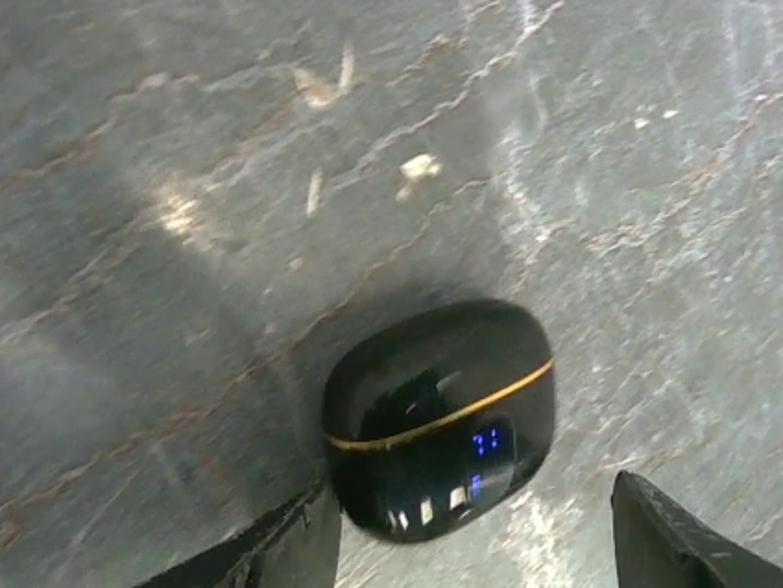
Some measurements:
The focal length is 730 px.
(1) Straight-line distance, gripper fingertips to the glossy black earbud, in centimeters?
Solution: 2.2 cm away.
